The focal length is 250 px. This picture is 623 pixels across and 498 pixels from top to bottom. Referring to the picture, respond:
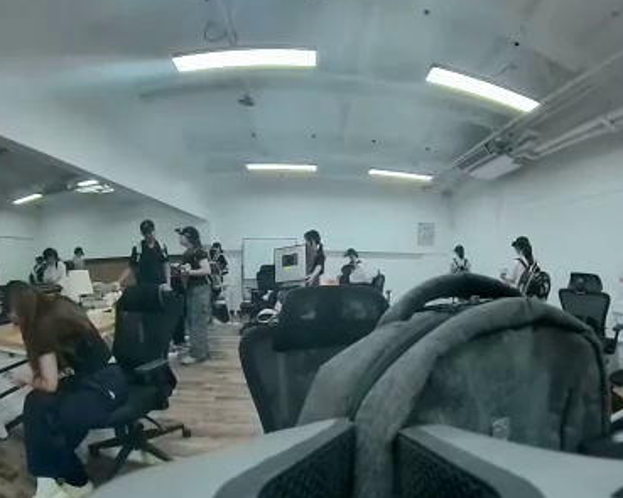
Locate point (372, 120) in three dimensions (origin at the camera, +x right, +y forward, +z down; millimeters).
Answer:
(975, 4241, -2276)

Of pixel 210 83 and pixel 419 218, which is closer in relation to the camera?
pixel 210 83

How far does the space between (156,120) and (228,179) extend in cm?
247.6

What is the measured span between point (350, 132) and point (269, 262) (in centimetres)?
336.5

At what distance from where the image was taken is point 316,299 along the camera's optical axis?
2.397ft

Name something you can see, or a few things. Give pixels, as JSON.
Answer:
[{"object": "bag", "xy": [498, 373]}]

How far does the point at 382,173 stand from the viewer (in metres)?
4.919

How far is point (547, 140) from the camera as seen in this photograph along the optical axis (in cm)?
256.6

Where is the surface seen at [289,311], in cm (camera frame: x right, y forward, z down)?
(-6.3, 68.9, 16.9)

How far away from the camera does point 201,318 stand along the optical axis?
127.58 inches

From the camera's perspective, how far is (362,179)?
6.178 metres

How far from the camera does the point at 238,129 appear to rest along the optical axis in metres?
4.818

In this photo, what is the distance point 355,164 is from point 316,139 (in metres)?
1.071

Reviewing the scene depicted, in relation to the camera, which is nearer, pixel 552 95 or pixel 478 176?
pixel 552 95

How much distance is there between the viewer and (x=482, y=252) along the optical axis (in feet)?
14.652

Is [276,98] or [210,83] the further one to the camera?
[276,98]

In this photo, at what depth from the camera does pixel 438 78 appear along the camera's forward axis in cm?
209.3

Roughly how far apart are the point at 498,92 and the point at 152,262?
14.236 ft
